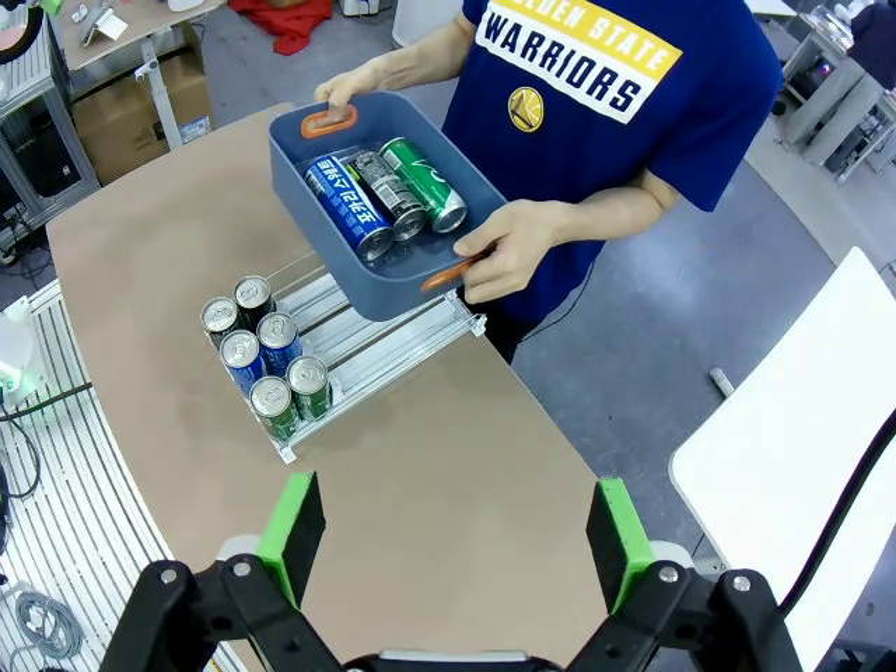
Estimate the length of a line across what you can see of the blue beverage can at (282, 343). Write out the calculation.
Physical size: about 4.9 cm
Endpoints: (262, 348), (299, 340)
Size in the image = sqrt((299 - 262)^2 + (348 - 340)^2) = 38 px
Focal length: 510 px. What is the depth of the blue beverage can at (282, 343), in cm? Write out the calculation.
Depth = focal length * physical size / size in the image = 510 * 4.9 / 38 = 65.8 cm
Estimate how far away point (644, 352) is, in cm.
194.6
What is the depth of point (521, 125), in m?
0.625
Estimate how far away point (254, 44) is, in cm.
229.1
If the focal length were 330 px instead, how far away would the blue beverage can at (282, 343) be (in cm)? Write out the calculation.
Depth = focal length * physical size / size in the image = 330 * 4.9 / 38 = 42.6 cm
